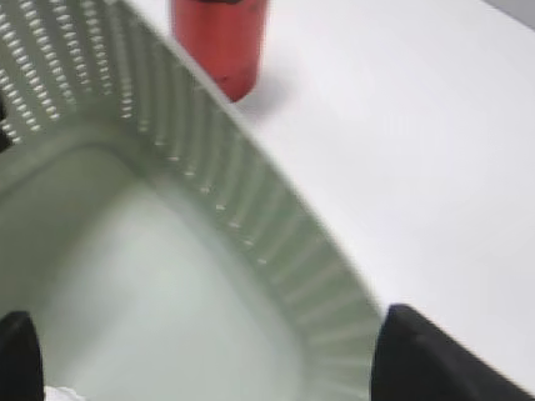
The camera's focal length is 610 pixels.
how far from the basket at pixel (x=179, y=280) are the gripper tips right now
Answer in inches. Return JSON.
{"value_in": 7.7}

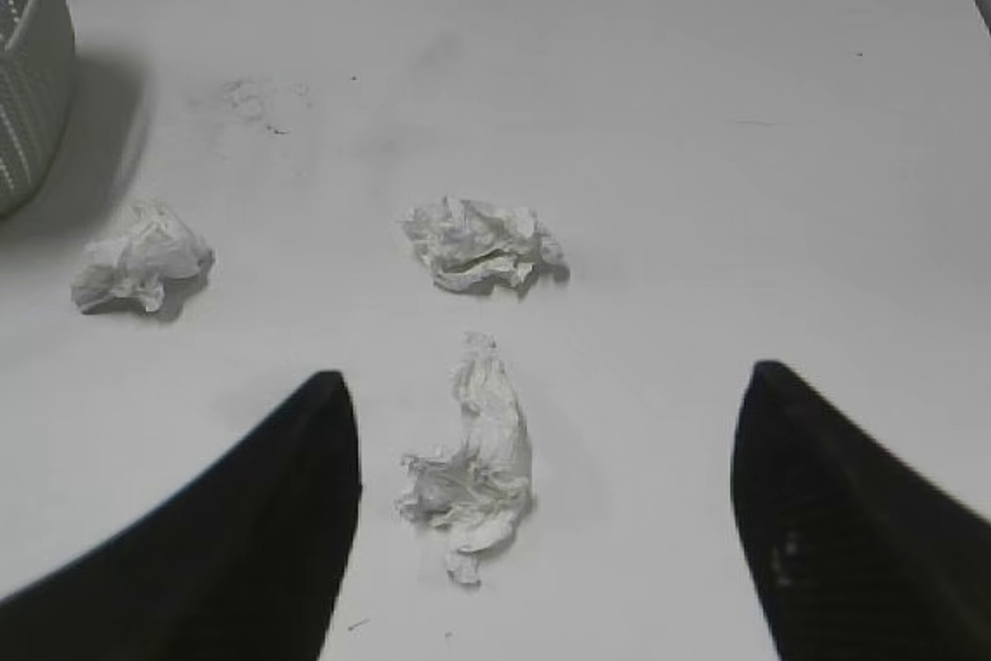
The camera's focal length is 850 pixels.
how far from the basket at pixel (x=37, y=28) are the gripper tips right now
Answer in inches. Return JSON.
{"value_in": 13.3}

